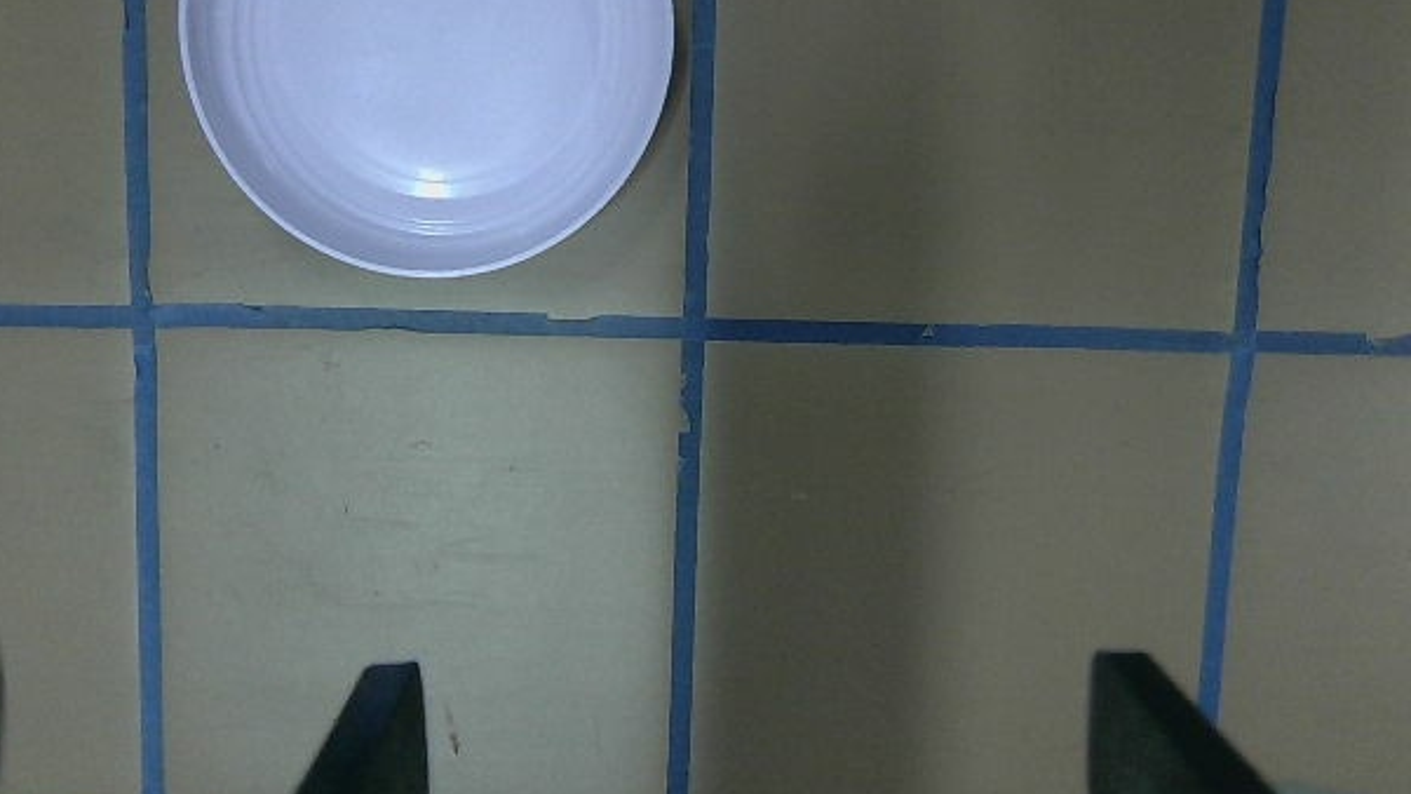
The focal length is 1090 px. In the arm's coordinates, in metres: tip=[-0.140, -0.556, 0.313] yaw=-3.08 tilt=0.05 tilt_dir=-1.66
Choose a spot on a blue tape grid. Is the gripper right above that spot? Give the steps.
Blue tape grid: at (703, 332)
Spot straight below the gripper: (694, 375)
Offset right in the picture ≈ 0.004 m
Offset up in the picture ≈ 0.019 m
Picture right, in the arm's axes = (cos(yaw), sin(yaw)) = (cos(-3.08), sin(-3.08)) = (-0.998, -0.062)
Picture up, in the arm's axes = (-sin(yaw), cos(yaw)) = (0.062, -0.998)
Move = offset right × picture right + offset up × picture up = 0.004 × (-0.998, -0.062) + 0.019 × (0.062, -0.998) = (-0.003, -0.019) m
Goal = tip + move = (-0.140, -0.556) + (-0.003, -0.019) = (-0.143, -0.575) m
Length of the move = √((-0.003)² + (-0.019)²) = 0.019 m
Lined up (within 0.02 m)? 0.019 < 0.02, so yes
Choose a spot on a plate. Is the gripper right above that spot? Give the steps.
Plate: at (428, 17)
Spot straight below the gripper: (694, 375)
Offset right in the picture ≈ -0.111 m
Offset up in the picture ≈ 0.157 m
Picture right, in the arm's axes = (cos(yaw), sin(yaw)) = (cos(-3.08), sin(-3.08)) = (-0.998, -0.062)
Picture up, in the arm's axes = (-sin(yaw), cos(yaw)) = (0.062, -0.998)
Move = offset right × picture right + offset up × picture up = -0.111 × (-0.998, -0.062) + 0.157 × (0.062, -0.998) = (0.121, -0.150) m
Goal = tip + move = (-0.140, -0.556) + (0.121, -0.150) = (-0.019, -0.706) m
Length of the move = √(0.121² + (-0.150)²) = 0.193 m
Lined up (within 0.02 m)? 0.193 ≥ 0.02, so no
